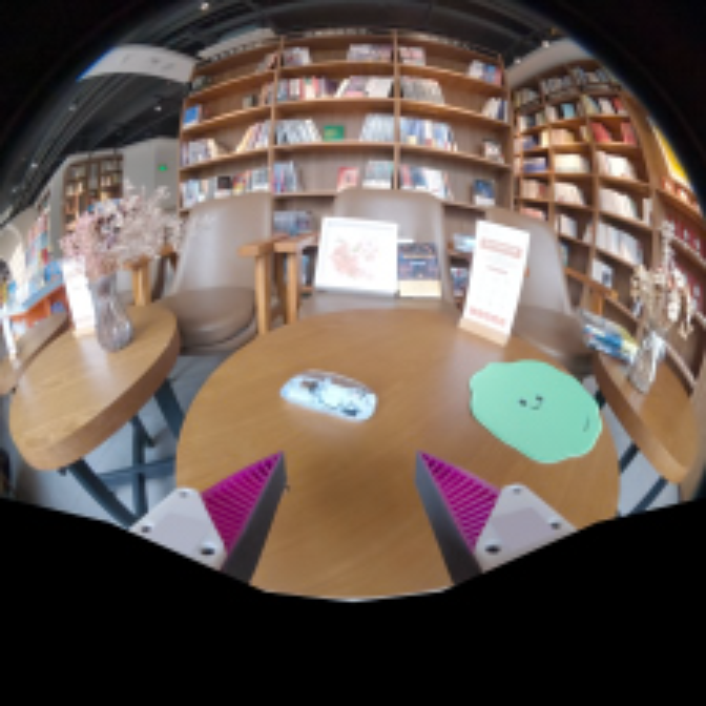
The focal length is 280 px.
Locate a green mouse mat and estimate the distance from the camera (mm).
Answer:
[534, 405], 323 mm

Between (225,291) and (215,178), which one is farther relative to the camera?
(215,178)

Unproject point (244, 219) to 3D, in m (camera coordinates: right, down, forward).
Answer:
(-0.464, -0.566, 1.013)

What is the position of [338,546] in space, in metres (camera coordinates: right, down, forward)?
(-0.011, 0.154, 0.178)

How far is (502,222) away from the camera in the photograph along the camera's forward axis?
0.958 m

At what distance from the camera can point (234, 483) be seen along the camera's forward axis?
4.40 inches

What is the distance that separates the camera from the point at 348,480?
0.775ft

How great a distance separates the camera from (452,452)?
0.266 meters

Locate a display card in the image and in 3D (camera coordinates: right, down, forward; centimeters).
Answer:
[357, 260], at (1.7, -34.0, 98.4)

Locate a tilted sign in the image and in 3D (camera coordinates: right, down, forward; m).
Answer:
(496, 278), at (0.265, -0.135, 0.451)

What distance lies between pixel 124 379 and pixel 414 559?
0.461 meters

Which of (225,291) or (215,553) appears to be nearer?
(215,553)

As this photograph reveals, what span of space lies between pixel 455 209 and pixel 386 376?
6.760 feet

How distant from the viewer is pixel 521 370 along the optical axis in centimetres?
39.7

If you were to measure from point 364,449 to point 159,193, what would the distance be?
539mm

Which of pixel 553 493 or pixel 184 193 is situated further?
pixel 184 193

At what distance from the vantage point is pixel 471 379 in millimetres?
374

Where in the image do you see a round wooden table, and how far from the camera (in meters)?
(379, 458), 0.260 meters

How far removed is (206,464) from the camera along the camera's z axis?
23.5 centimetres

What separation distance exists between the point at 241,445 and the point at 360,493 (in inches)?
5.25

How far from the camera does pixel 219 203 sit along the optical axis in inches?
39.62
